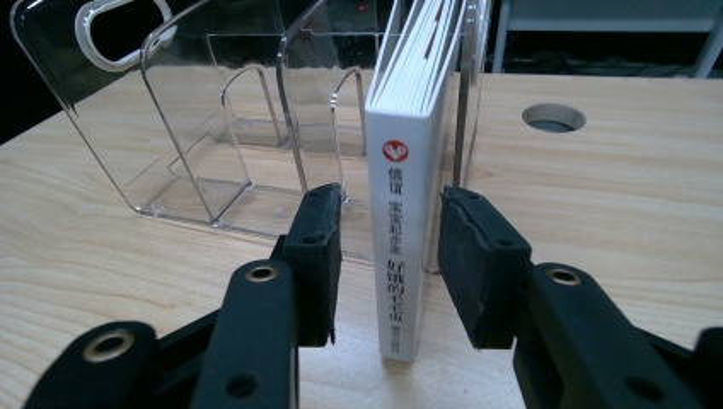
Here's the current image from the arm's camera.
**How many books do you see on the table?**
One book

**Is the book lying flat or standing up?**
Standing upright

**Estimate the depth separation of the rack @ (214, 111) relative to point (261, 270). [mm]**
163

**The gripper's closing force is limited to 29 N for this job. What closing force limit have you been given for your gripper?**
My gripper's closing force is limited to 29 N.

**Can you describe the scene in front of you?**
A white book with Chinese writing on its spine stands on a light wood-grain table, between my two black gripper fingers. Behind it is a clear plastic organizer with several compartments. A round hole is cut into the tabletop off to the right.

